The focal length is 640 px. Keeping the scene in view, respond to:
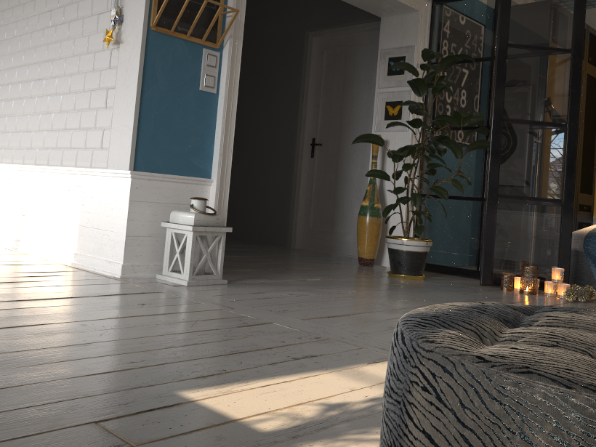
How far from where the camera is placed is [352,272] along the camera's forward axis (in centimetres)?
491

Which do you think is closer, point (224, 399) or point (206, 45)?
point (224, 399)

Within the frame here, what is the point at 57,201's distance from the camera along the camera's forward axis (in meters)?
4.19

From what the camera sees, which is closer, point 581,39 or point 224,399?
point 224,399

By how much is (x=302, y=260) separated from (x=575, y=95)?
2521 mm

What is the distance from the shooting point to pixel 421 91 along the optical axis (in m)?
4.88

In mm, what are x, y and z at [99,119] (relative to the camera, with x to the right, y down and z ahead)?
(-1180, -620, 3817)

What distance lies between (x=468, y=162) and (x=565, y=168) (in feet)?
2.72

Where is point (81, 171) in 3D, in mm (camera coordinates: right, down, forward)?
(-1329, -322, 3954)

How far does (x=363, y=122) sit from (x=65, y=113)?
3.06 meters

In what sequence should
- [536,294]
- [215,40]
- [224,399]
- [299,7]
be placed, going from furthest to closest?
[299,7]
[536,294]
[215,40]
[224,399]

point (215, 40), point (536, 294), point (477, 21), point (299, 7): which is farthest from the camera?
point (299, 7)

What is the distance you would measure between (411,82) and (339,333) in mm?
2797

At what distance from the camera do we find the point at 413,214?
484 centimetres

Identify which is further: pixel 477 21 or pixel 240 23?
pixel 477 21

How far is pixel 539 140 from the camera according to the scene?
15.1 ft

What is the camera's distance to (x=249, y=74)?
730cm

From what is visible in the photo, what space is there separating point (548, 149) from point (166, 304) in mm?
3080

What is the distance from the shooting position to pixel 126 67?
12.0ft

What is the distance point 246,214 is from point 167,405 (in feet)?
18.8

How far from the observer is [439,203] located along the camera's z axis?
17.8 feet

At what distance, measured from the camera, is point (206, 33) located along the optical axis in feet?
12.5

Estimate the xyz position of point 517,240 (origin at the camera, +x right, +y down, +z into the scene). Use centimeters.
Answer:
(159, 12, 464)
